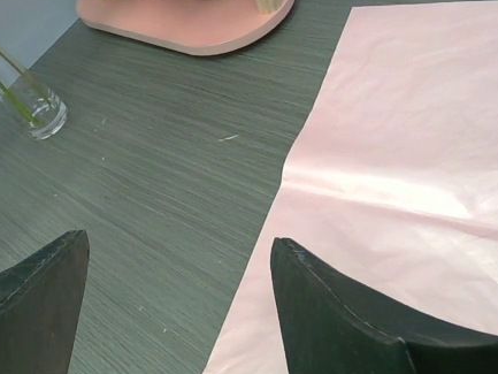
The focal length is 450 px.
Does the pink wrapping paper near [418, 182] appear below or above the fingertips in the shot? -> above
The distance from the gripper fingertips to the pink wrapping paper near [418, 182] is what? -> approximately 30.1cm
